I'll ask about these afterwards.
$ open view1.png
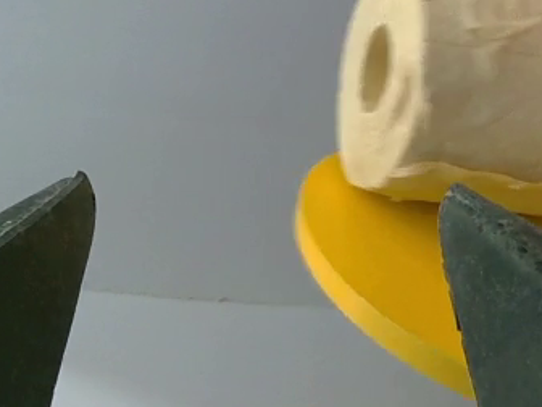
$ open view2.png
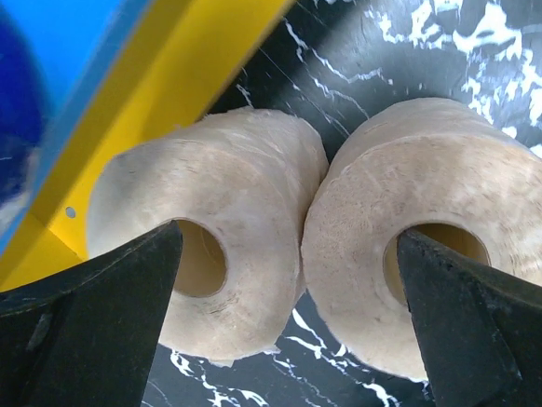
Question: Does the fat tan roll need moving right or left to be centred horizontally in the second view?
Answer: left

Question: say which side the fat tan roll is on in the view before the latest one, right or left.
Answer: right

